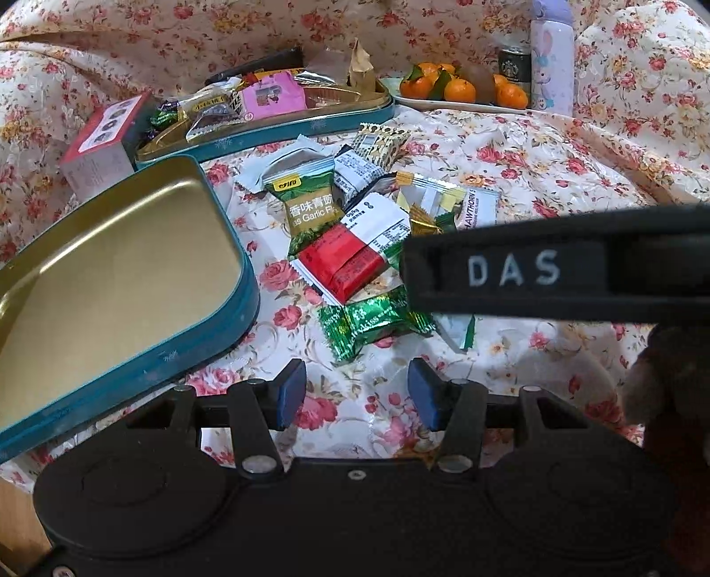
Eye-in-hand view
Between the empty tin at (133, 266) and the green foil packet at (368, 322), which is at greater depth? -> The empty tin.
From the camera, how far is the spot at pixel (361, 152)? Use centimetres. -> 27.0 centimetres.
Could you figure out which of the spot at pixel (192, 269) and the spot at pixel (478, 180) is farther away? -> The spot at pixel (478, 180).
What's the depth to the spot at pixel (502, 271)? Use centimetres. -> 5.7 centimetres.
